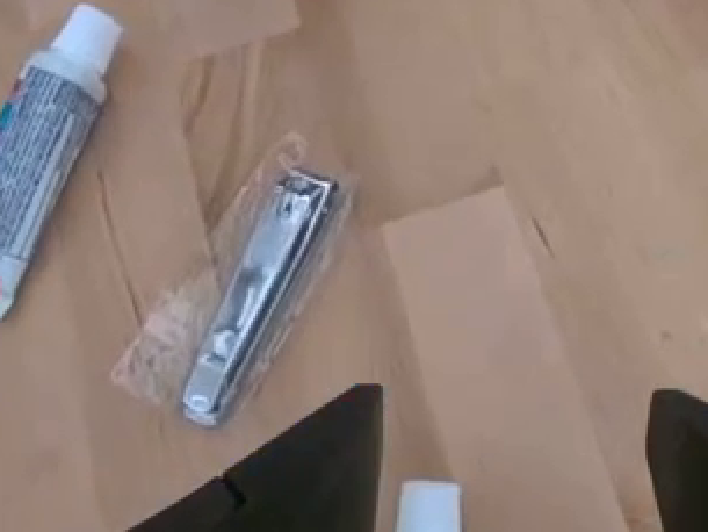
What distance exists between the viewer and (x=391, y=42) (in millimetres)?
253

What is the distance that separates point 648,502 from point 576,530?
2.1 centimetres

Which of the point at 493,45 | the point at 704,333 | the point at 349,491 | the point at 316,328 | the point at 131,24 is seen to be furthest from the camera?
the point at 131,24

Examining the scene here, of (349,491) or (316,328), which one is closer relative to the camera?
(349,491)

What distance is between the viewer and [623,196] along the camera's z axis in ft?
0.720

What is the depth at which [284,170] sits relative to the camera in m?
0.243

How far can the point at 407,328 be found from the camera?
0.720 feet

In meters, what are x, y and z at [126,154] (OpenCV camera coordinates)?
(-0.072, -0.036, 0.258)

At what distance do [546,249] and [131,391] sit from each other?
12.9 centimetres

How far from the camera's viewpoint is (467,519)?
0.651 feet

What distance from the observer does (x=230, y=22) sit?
269 mm

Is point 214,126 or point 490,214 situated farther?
point 214,126

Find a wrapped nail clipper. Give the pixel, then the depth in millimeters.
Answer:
(247, 286), 226 millimeters

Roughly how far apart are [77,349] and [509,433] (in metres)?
0.131

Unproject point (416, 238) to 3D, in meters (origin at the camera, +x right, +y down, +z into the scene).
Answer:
(0.020, -0.008, 0.228)

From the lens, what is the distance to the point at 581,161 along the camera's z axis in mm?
226

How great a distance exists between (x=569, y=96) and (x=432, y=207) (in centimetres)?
5.7

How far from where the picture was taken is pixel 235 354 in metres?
0.222

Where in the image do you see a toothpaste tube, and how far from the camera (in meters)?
(12, 166), 0.247 meters
